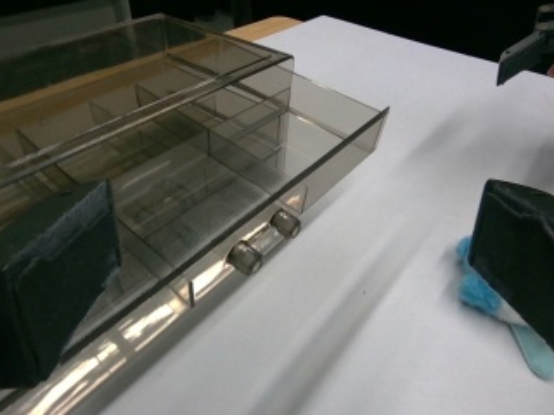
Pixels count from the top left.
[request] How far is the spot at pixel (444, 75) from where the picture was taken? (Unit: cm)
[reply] Close to 50.8 cm.
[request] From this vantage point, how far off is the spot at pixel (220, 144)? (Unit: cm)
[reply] It's about 22.3 cm away.
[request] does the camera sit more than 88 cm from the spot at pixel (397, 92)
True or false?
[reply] false
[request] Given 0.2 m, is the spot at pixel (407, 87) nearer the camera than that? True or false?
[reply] false
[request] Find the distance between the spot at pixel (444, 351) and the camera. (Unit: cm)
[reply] Its depth is about 21.2 cm.
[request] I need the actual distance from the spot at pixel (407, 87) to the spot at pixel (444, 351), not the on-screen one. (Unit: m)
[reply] Around 0.357 m.
